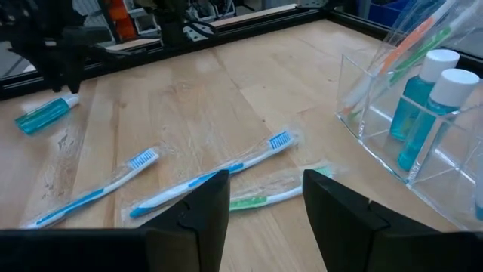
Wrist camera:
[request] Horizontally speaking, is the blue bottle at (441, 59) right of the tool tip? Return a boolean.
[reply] True
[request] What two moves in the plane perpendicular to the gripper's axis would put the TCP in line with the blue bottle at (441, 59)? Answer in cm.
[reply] Right by 14.9 cm, then up by 4.6 cm
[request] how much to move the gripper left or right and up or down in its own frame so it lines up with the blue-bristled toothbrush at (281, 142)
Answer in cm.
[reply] Right by 3.1 cm, then down by 4.4 cm
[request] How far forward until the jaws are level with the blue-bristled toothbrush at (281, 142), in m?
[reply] 0.153 m
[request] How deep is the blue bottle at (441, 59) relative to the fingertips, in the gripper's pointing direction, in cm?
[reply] 10.9 cm
